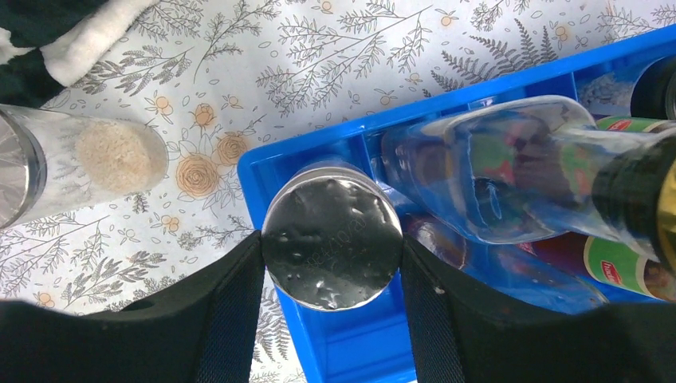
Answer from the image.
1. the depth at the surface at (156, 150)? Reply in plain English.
11.5 inches, roughly.
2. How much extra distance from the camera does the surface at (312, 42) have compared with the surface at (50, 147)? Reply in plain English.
Around 4.9 inches, I think.
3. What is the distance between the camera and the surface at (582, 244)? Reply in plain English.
It's 7.7 inches away.
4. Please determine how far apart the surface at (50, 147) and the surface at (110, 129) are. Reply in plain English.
Close to 2.6 inches.
